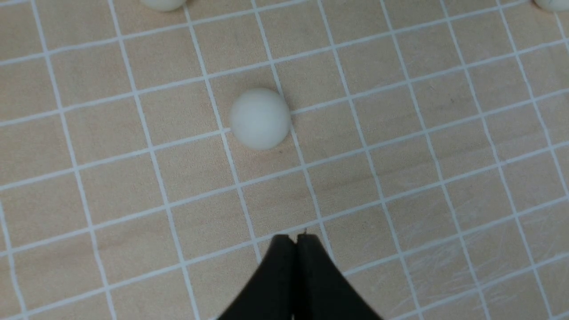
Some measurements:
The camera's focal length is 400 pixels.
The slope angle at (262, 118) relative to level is 9 degrees.
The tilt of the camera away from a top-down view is 12 degrees.
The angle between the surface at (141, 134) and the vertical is 90 degrees.
